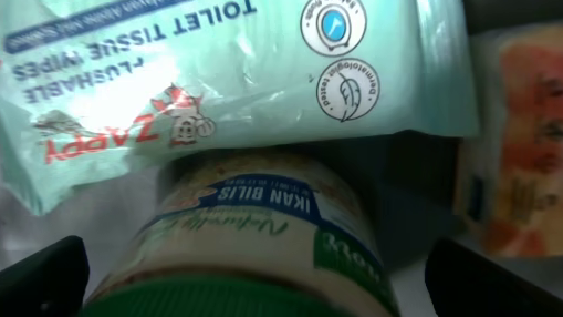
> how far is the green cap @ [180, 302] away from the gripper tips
About 4.4 cm.
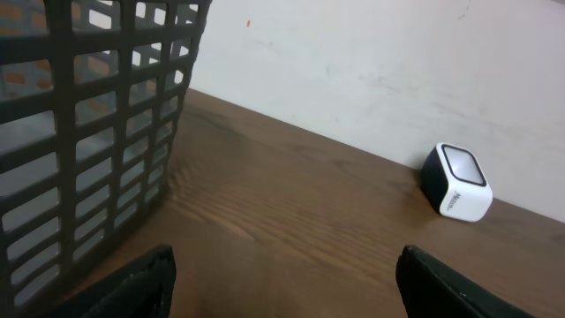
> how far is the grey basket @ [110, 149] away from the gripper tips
About 13.8 cm.
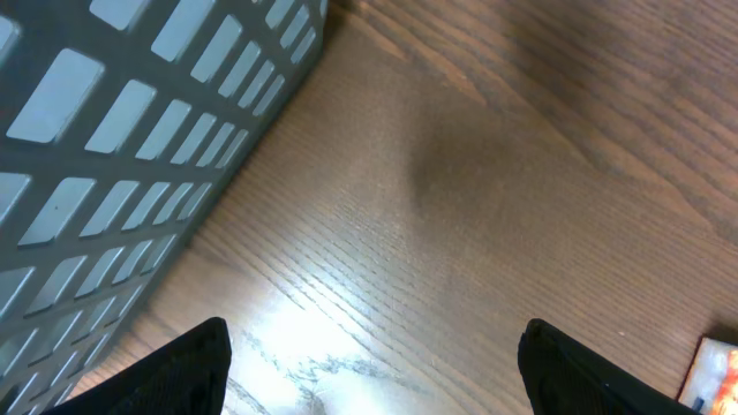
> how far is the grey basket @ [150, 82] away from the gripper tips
About 10.5 cm.
